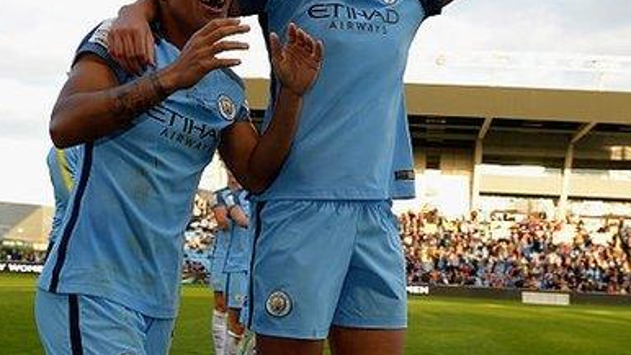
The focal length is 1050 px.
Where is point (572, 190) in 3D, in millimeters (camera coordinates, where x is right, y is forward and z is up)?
(14104, 58099, -708)

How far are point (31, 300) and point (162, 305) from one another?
67.7 ft

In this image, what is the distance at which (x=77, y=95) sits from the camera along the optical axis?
300cm

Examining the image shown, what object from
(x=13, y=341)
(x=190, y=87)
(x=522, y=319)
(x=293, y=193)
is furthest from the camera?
(x=522, y=319)

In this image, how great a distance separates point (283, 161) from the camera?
365 centimetres

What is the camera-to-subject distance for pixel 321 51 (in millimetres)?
3448

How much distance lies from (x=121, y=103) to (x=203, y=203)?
56765mm

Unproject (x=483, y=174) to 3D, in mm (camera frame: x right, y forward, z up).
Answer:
(9248, 58391, 187)

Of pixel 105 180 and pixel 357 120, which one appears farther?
pixel 357 120

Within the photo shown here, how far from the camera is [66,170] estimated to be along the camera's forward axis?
21.2ft

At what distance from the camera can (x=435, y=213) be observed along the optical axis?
5729cm

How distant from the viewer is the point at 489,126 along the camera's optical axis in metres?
56.3

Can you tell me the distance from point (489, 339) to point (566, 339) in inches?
76.4

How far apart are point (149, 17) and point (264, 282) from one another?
1.06 meters

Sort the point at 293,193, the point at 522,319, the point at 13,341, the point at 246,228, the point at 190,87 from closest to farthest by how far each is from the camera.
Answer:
1. the point at 190,87
2. the point at 293,193
3. the point at 246,228
4. the point at 13,341
5. the point at 522,319

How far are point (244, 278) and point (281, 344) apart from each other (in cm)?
605

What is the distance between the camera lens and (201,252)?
4544cm

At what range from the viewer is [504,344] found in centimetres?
1645

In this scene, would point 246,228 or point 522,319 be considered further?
point 522,319

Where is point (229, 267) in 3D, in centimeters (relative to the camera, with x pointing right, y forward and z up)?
(-81, 997, -85)

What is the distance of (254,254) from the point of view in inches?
153

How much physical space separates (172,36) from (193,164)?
46cm
